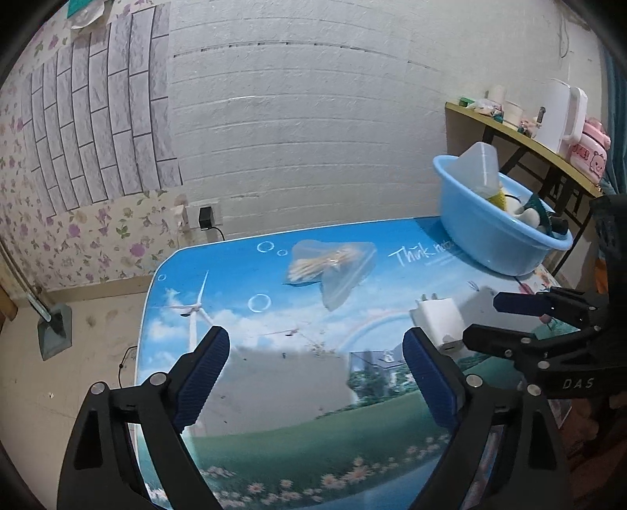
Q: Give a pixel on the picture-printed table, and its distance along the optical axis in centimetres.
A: (274, 412), 14.0 centimetres
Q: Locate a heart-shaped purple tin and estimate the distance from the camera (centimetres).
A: This photo doesn't show any heart-shaped purple tin.
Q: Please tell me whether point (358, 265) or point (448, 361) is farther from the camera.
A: point (358, 265)
